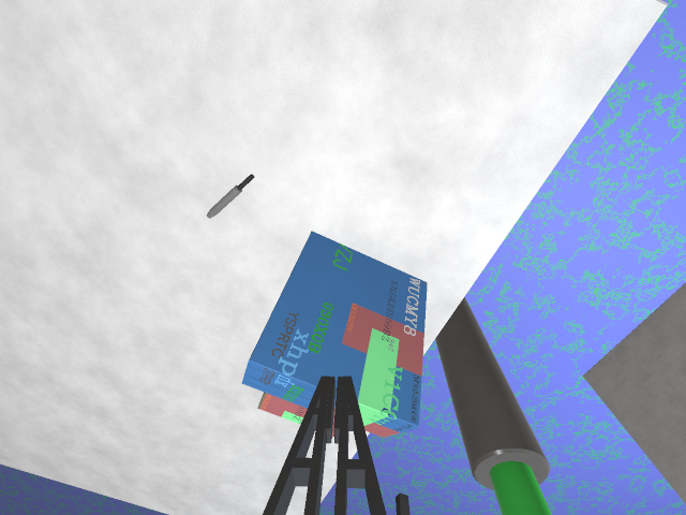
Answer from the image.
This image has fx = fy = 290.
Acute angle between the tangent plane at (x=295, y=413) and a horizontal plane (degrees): 0
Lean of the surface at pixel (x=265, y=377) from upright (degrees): 68
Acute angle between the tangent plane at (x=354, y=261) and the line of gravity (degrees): 22
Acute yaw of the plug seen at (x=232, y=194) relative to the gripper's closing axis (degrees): 37
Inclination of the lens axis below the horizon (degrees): 64
